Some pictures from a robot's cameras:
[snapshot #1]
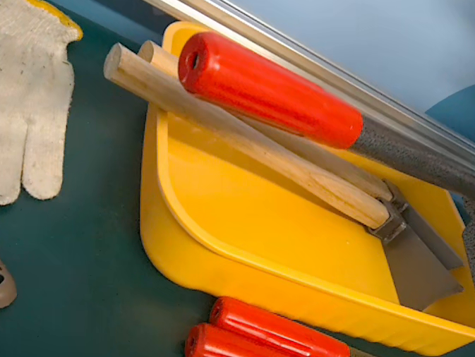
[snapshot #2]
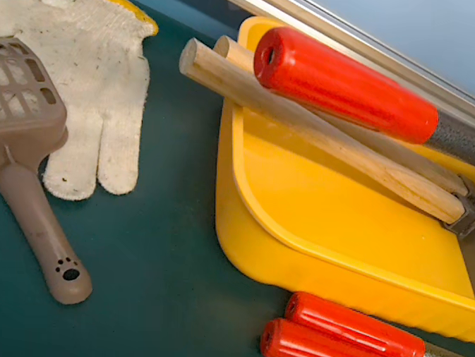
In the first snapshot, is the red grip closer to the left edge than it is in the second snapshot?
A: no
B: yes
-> B: yes
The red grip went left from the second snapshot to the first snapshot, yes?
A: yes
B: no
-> A: yes
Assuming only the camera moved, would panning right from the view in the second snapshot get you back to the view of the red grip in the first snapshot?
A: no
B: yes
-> B: yes
